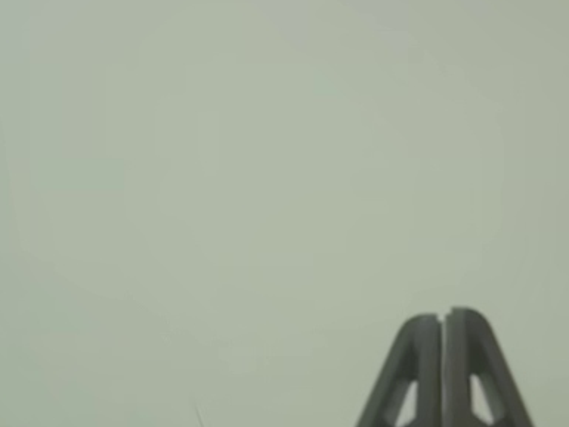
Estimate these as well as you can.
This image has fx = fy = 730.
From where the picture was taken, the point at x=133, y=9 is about twenty-nine inches away.
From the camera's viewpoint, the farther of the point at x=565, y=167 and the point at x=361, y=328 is the point at x=361, y=328.
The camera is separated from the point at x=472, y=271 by thirty inches.
